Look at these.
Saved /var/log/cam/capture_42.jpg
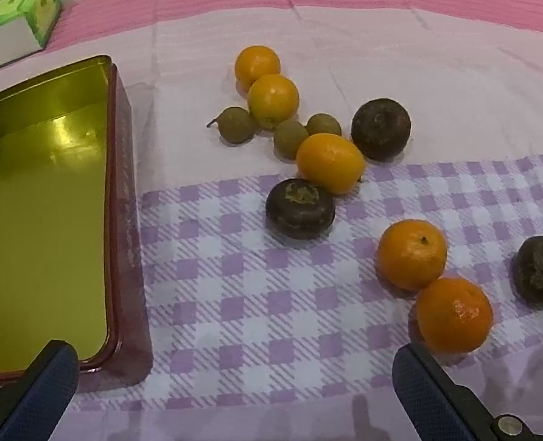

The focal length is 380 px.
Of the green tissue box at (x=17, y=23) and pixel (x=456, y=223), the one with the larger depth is the green tissue box at (x=17, y=23).
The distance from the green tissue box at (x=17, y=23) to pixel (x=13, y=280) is 13.0 inches.
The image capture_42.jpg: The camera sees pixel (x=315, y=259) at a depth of 8.2 inches.
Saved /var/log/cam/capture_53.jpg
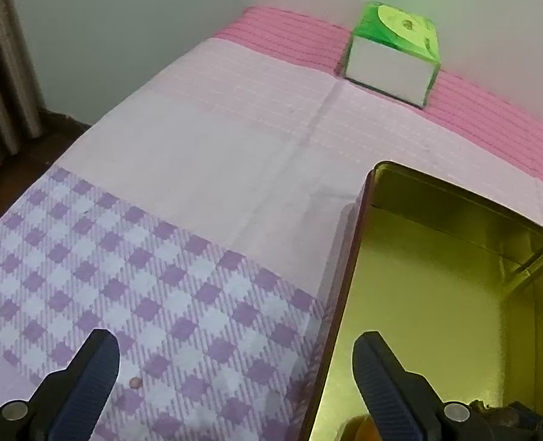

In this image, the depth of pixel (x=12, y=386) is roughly 6.5 inches.
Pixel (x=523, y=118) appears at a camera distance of 16.2 inches.
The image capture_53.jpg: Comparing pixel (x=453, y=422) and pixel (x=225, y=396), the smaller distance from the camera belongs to pixel (x=453, y=422).
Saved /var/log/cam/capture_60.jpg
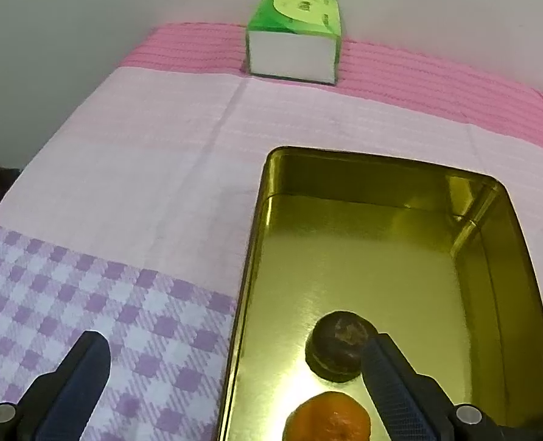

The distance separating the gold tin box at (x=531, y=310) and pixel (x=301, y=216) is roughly 6.7 inches.
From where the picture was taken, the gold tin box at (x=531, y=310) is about 7.2 inches away.
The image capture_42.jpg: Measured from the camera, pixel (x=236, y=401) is 6.5 inches away.
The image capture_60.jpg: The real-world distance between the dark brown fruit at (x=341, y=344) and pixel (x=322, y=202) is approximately 4.6 inches.
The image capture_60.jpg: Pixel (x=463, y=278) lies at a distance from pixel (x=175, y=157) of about 9.6 inches.
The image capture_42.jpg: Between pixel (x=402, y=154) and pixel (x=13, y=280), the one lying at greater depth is pixel (x=402, y=154).
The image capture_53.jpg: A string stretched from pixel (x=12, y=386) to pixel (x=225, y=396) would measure 5.0 inches.
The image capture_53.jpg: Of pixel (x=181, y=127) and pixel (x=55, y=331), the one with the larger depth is pixel (x=181, y=127).
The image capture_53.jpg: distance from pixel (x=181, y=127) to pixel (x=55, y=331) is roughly 7.6 inches
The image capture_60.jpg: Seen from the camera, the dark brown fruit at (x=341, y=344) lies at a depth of 7.4 inches.
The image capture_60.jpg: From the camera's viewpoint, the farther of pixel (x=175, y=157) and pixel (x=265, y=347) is pixel (x=175, y=157).
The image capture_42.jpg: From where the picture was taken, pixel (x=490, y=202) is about 9.0 inches away.
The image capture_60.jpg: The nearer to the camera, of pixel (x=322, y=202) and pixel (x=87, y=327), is pixel (x=87, y=327).
